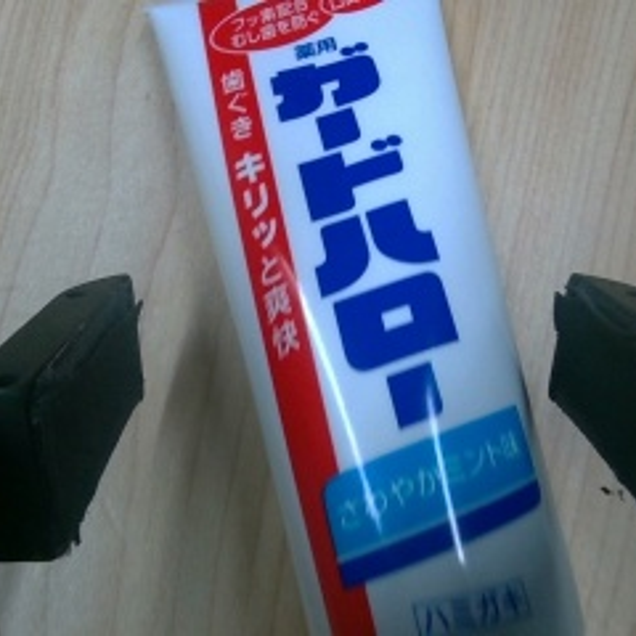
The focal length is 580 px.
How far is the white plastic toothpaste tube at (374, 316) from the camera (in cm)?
9.1
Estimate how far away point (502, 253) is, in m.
0.120
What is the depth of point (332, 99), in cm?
10.3
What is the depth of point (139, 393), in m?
0.100
